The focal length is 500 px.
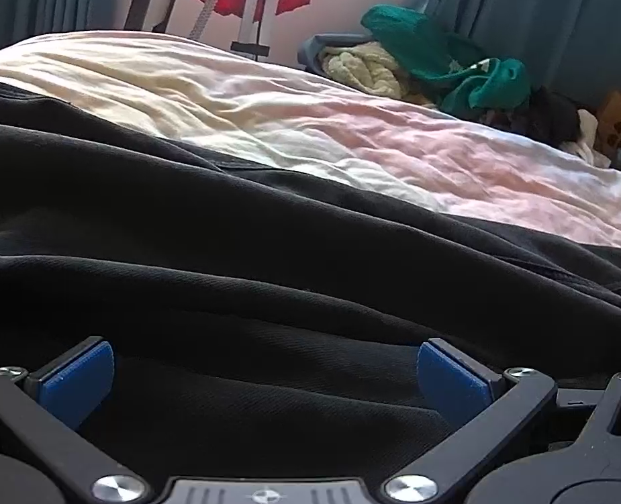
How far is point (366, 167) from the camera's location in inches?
20.40

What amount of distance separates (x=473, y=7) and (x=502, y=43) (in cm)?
17.9

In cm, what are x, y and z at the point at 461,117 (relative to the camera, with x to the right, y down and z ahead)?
(47.0, -40.5, 145.8)

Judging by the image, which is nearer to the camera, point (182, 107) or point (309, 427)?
point (309, 427)

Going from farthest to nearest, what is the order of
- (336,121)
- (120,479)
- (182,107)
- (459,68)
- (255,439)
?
(459,68) → (336,121) → (182,107) → (255,439) → (120,479)

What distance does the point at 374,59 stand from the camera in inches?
59.37

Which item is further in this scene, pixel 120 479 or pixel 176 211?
pixel 176 211

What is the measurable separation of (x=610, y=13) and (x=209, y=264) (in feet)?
6.870

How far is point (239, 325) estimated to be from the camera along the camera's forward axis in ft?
0.680

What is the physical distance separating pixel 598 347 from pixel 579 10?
1.845 m

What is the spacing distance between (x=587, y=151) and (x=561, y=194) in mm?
890

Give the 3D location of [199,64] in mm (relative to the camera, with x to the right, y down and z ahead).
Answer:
(-136, -231, 579)

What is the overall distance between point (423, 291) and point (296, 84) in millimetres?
425

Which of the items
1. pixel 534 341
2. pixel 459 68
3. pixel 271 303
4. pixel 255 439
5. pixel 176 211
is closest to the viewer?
pixel 255 439

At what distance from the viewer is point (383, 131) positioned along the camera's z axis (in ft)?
2.010

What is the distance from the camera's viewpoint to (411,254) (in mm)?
283

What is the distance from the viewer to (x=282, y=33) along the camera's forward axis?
164.9 cm

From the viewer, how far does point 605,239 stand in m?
0.574

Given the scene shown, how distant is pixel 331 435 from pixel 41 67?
489 mm

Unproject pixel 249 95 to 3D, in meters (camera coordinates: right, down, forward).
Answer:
(-0.070, -0.183, 0.566)

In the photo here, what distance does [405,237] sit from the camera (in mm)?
283

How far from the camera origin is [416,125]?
0.664 m
